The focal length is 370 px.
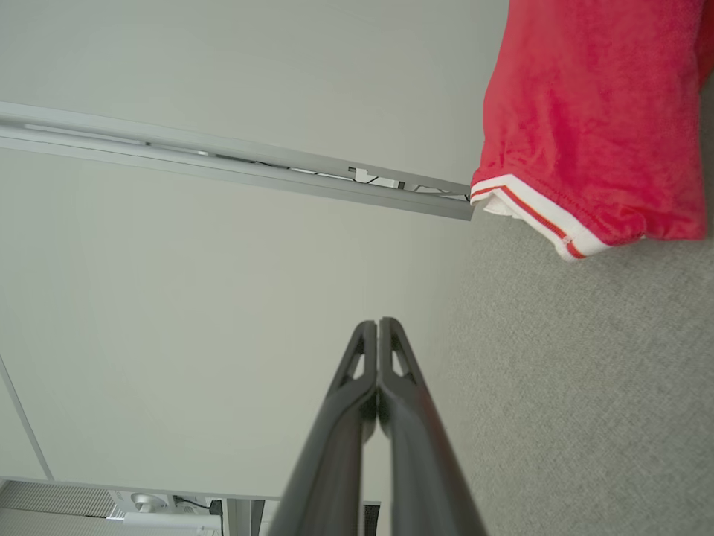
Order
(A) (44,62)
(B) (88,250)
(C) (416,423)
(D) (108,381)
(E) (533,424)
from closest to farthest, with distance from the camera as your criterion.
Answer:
(C) (416,423) → (E) (533,424) → (A) (44,62) → (B) (88,250) → (D) (108,381)

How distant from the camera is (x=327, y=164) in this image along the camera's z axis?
2.294 feet

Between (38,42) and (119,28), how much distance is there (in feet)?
0.457

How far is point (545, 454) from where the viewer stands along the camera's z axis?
0.655 ft

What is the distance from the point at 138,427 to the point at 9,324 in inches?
14.75

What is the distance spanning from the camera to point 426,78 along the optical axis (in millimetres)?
637

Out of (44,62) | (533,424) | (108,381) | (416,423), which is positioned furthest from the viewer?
(108,381)

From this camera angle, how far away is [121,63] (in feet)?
2.088

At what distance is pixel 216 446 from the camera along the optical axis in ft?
3.183

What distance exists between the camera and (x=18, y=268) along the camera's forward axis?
763 mm

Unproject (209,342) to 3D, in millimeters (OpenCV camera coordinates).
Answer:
(-337, 171, 840)

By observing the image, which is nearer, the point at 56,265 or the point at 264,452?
the point at 56,265

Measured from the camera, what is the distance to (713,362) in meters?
0.124

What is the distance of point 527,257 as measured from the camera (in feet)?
0.867

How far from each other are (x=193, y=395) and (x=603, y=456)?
93.3 centimetres

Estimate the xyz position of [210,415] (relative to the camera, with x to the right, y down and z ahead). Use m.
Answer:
(-0.378, 0.378, 0.928)

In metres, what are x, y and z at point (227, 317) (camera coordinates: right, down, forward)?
(-0.287, 0.110, 0.816)

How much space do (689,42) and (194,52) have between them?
0.686 metres

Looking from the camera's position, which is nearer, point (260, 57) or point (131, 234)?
point (260, 57)

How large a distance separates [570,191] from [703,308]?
73 millimetres

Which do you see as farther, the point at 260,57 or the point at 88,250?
the point at 88,250

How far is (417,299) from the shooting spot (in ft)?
2.616

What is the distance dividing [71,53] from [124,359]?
0.613m
